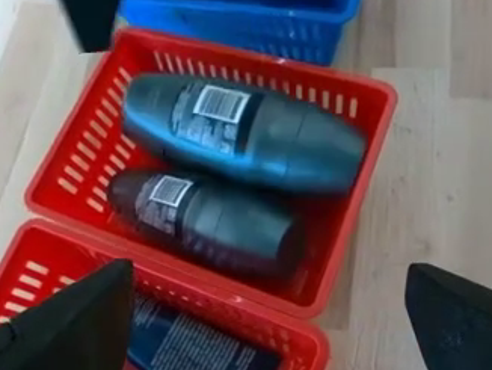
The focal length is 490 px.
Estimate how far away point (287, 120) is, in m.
0.25
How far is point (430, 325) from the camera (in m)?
0.10
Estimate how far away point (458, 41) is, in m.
0.34
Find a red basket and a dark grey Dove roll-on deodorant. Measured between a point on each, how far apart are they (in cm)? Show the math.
Red basket: at (94, 151), depth ≈ 28.0 cm
Dark grey Dove roll-on deodorant: at (225, 126), depth ≈ 24.9 cm
Difference in the image plane ≈ 7.6 cm
Depth difference = 28.0 − 24.9 = 3.1 cm
Straight-line distance = √(difference in the image plane² + depth difference²) = √(7.6² + 3.1²) = 8.2 cm
